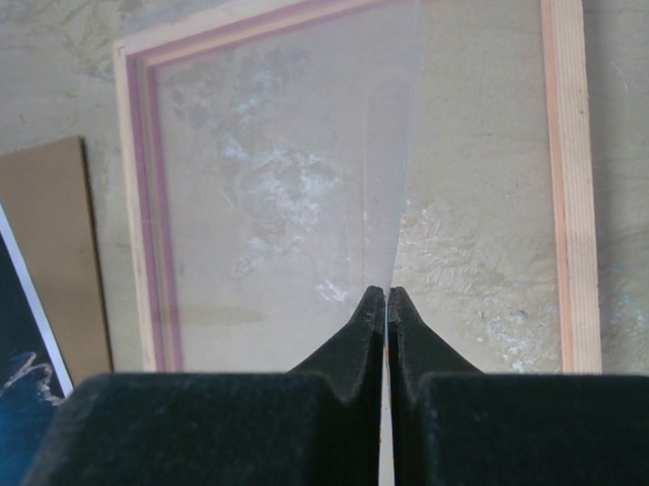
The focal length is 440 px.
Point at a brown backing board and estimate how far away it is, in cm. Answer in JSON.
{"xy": [38, 176], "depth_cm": 40.5}
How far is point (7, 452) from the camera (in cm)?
45.3
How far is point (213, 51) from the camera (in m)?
0.328
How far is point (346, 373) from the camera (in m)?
0.078
